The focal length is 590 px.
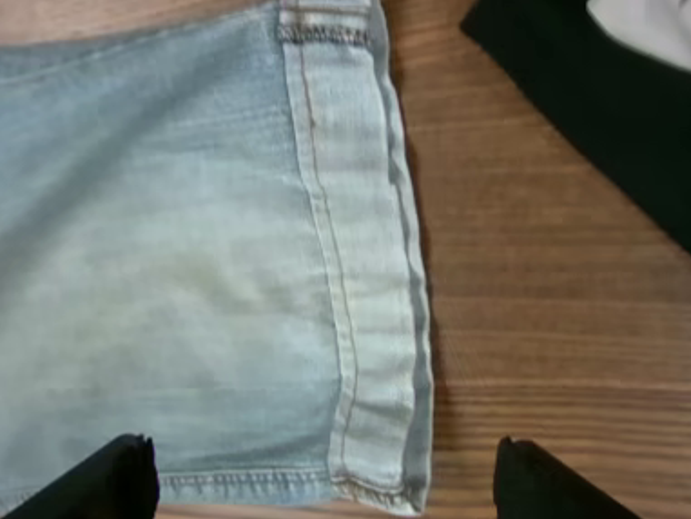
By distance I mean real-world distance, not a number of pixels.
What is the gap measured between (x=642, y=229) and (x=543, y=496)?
0.144m

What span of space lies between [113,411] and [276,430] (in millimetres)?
86

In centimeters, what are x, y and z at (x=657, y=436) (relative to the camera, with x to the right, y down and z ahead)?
(11.1, 6.3, 21.3)

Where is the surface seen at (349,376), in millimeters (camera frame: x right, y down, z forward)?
(1, 47, 241)

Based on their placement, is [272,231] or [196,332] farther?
[196,332]

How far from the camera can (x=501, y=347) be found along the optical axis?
0.220 metres

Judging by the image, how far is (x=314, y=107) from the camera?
0.217 m

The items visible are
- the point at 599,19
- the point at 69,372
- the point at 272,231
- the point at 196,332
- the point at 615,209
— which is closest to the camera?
the point at 599,19

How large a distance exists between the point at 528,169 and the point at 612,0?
0.184 ft

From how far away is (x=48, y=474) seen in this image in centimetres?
30.8

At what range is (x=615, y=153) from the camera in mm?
187

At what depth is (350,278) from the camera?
0.230m

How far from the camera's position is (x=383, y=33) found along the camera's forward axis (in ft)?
0.667

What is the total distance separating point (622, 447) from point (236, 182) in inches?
6.90

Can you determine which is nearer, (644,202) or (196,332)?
(644,202)

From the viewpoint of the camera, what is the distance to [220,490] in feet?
0.903

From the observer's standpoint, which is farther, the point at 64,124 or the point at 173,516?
the point at 173,516

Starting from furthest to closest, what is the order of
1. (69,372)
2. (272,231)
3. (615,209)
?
(69,372)
(272,231)
(615,209)

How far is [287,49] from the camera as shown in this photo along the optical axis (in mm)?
214

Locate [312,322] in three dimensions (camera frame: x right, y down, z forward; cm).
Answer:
(-1.3, 2.5, 23.9)

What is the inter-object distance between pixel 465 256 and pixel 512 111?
0.053 meters

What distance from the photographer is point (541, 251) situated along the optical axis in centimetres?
20.7

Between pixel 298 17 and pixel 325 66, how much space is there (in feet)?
0.066
